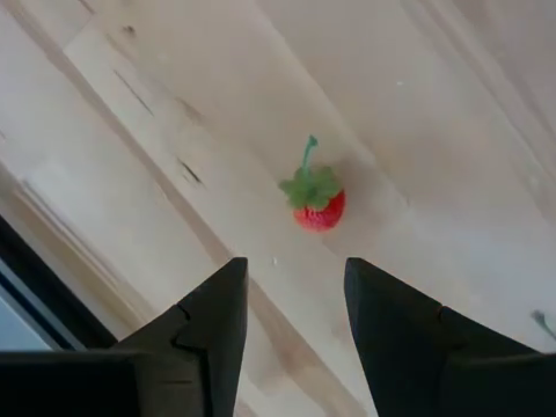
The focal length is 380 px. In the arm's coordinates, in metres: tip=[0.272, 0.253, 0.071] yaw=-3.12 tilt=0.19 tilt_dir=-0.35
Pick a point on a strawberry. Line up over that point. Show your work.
Strawberry: at (319, 205)
Going straight down, the gripper lands at: (318, 213)
Gap right in the picture ≈ 0.000 m
Gap up in the picture ≈ 0.004 m
Picture right, in the arm's axes = (cos(yaw), sin(yaw)) = (cos(-3.12), sin(-3.12)) = (-1.000, -0.022)
Picture up, in the arm's axes = (-sin(yaw), cos(yaw)) = (0.022, -1.000)
Move = gap right × picture right + gap up × picture up = 0.000 × (-1.000, -0.022) + 0.004 × (0.022, -1.000) = (0.000, -0.004) m
Target = tip + move = (0.272, 0.253) + (0.000, -0.004) = (0.272, 0.249) m
Length of the move = √(0.000² + (-0.004)²) = 0.004 m
Lined up before moving (within 0.02 m)? 0.004 < 0.02, so yes
